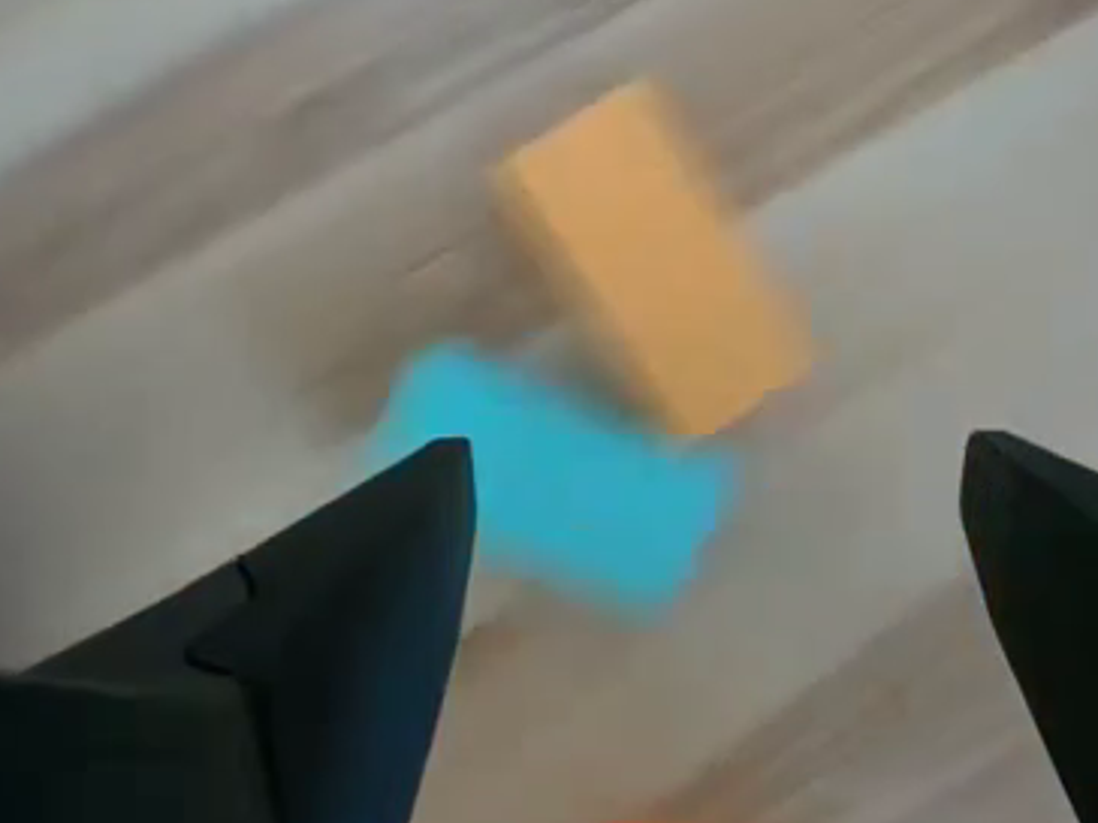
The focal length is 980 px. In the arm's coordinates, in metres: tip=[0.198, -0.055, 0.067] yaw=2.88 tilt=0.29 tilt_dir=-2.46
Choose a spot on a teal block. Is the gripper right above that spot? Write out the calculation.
Teal block: pixel (601, 498)
Going straight down, the gripper lands at: (618, 371)
Offset right in the image ≈ -0.003 m
Offset up in the image ≈ -0.025 m
Image right, in the arm's axes = (cos(yaw), sin(yaw)) = (cos(2.88), sin(2.88)) = (-0.966, 0.259)
Image up, in the arm's axes = (-sin(yaw), cos(yaw)) = (-0.259, -0.966)
Move = offset right * image right + offset up * image up = -0.003 * (-0.966, 0.259) + (-0.025) * (-0.259, -0.966) = (0.009, 0.023) m
Goal = tip + move = (0.198, -0.055) + (0.009, 0.023) = (0.207, -0.032) m
Length of the move = sqrt(0.009^2 + 0.023^2) = 0.025 m
Lined up (within 0.02 m)? 0.025 >= 0.02, so no
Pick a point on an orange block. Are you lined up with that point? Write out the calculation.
Orange block: pixel (607, 191)
Going straight down, the gripper lands at: (618, 371)
Offset right in the image ≈ -0.002 m
Offset up in the image ≈ 0.033 m
Image right, in the arm's axes = (cos(yaw), sin(yaw)) = (cos(2.88), sin(2.88)) = (-0.966, 0.259)
Image up, in the arm's axes = (-sin(yaw), cos(yaw)) = (-0.259, -0.966)
Move = offset right * image right + offset up * image up = -0.002 * (-0.966, 0.259) + 0.033 * (-0.259, -0.966) = (-0.007, -0.032) m
Goal = tip + move = (0.198, -0.055) + (-0.007, -0.032) = (0.191, -0.087) m
Length of the move = sqrt((-0.007)^2 + (-0.032)^2) = 0.033 m
Lined up (within 0.02 m)? 0.033 >= 0.02, so no
